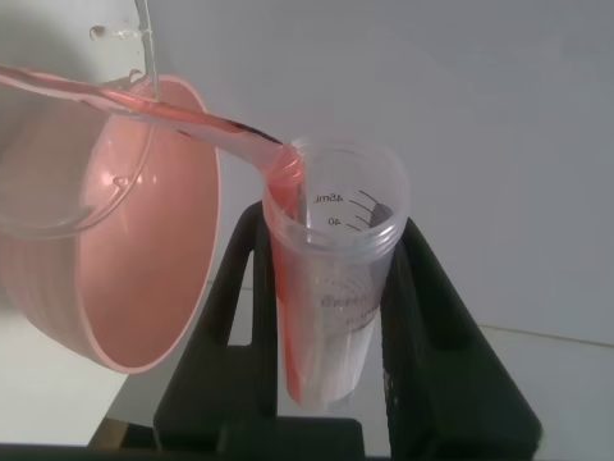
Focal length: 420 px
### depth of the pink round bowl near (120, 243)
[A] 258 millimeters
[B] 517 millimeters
A

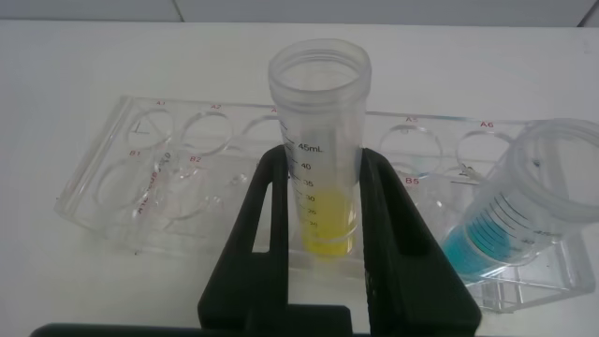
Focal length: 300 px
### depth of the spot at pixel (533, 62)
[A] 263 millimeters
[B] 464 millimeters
A

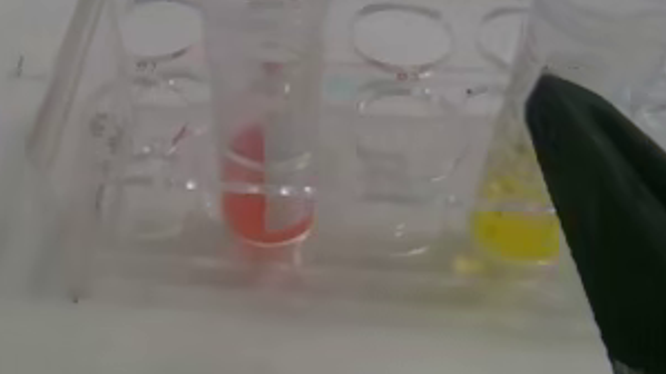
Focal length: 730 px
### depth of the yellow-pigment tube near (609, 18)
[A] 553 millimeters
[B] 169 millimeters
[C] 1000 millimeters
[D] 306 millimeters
B

